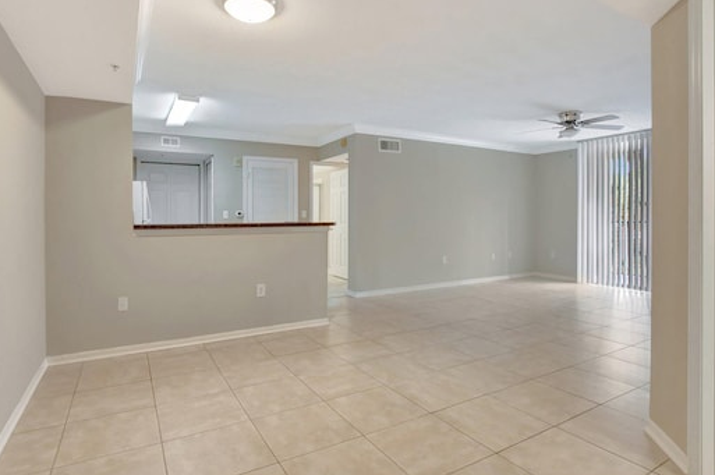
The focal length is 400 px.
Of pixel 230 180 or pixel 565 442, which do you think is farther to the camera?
pixel 230 180

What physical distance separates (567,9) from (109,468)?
3.60m

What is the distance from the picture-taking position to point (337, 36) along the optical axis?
2.89 metres

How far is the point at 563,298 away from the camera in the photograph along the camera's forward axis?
576 centimetres

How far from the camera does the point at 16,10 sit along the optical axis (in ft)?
6.20

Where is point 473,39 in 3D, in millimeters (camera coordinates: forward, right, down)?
(2949, 859, -1477)

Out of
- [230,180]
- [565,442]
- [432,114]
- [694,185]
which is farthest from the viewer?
[230,180]

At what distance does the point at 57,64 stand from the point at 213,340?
97.9 inches

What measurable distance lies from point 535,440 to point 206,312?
9.39 feet

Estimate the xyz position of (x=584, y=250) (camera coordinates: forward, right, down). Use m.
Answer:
(7.15, 4.01, 0.21)

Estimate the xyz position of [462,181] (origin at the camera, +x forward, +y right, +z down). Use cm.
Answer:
(694, 181, -98)

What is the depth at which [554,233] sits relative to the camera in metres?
7.69

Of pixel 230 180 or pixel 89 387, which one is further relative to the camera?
pixel 230 180

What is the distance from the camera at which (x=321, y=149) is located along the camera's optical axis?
6.85m

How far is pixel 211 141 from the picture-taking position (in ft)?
20.0

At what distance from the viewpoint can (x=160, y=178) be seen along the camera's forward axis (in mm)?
6959

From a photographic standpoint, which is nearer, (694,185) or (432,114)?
(694,185)

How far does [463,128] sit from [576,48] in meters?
3.01

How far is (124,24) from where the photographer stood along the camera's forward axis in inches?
81.4

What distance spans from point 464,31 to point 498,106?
223 centimetres

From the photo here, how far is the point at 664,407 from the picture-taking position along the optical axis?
2047mm

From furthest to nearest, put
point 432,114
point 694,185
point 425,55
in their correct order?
point 432,114, point 425,55, point 694,185

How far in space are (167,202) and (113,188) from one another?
3950mm
